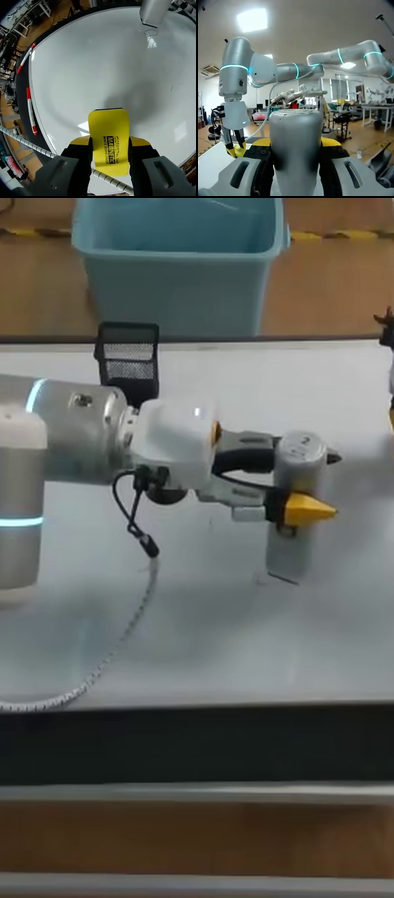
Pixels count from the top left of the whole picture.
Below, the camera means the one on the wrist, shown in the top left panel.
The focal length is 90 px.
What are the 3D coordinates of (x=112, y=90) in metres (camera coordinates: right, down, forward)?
(0.027, -0.014, 0.161)

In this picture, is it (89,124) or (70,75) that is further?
(70,75)

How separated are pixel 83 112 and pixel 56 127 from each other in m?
0.08

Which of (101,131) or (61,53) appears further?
(61,53)

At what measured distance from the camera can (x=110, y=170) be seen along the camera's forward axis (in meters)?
0.08

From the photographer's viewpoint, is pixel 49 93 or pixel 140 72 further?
pixel 49 93

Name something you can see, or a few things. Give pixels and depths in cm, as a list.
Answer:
- yellow eraser (109, 141): 8.9 cm

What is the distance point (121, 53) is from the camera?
16.0cm

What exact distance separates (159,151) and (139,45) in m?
0.26

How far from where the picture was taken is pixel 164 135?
135 mm

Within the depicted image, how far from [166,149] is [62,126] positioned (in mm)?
256

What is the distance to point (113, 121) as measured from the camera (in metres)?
0.09

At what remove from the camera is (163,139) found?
135 millimetres

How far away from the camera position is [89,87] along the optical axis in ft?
0.56

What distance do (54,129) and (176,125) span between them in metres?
0.30

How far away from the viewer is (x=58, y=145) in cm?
18.0

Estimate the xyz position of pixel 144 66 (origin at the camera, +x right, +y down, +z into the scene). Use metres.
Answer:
(0.093, -0.067, 0.150)

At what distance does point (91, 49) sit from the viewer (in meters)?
0.17
